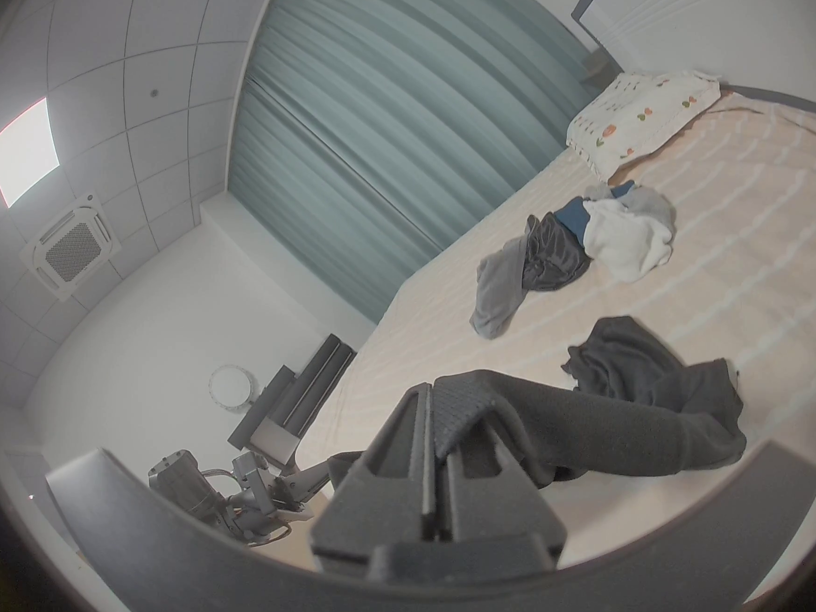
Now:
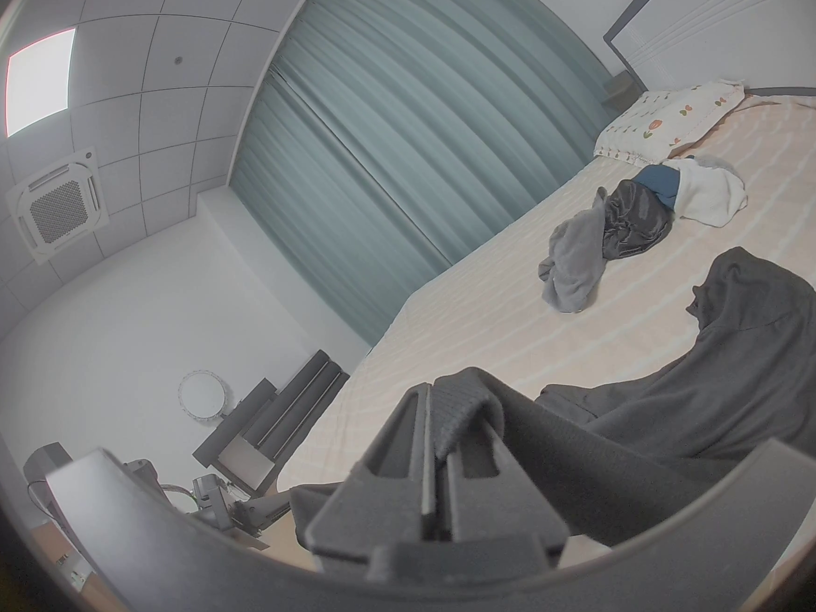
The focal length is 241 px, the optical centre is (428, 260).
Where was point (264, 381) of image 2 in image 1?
[283, 367]
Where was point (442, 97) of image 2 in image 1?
[413, 91]
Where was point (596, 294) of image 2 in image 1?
[508, 325]
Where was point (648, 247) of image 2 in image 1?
[561, 286]
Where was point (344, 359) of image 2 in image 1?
[353, 340]
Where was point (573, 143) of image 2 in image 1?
[551, 126]
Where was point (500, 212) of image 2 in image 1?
[480, 201]
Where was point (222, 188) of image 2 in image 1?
[222, 194]
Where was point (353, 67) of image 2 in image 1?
[323, 69]
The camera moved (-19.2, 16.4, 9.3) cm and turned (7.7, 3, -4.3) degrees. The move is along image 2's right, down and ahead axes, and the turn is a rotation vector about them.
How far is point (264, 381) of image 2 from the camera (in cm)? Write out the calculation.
Match in image 1: (283, 367)
Lens distortion: too large to triangulate
Depth ≈ 184.5 cm
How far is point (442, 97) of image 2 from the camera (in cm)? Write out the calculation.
Match in image 1: (413, 91)
Lens distortion: too large to triangulate
Depth ≈ 139.4 cm
